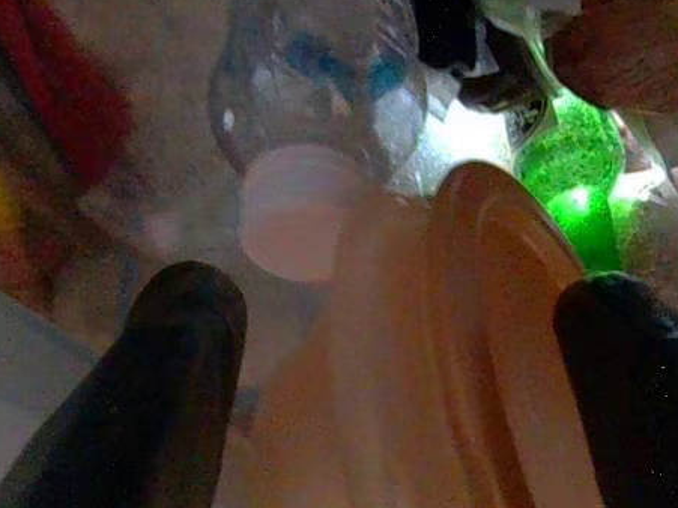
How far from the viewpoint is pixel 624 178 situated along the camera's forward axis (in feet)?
1.332

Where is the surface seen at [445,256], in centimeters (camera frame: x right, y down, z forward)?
(1.8, 0.0, 10.2)

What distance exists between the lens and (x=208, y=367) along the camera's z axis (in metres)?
0.078

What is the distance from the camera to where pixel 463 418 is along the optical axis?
9.0cm

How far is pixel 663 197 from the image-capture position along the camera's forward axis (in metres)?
0.403

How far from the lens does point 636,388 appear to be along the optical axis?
7.4 centimetres

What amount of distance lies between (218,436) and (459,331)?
39 mm

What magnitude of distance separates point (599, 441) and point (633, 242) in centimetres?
35.9

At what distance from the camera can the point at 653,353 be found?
0.233 ft

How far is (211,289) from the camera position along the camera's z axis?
0.089 m

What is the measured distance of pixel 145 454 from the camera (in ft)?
0.202

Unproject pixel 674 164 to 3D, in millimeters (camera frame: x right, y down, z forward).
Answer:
(216, -58, 389)

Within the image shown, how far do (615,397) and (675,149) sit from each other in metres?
0.357

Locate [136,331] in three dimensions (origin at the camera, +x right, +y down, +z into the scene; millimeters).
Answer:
(-25, 9, 76)

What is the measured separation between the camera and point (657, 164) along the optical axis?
15.60 inches

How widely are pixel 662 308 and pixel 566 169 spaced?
35.4 cm

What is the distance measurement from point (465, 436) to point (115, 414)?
1.98 inches
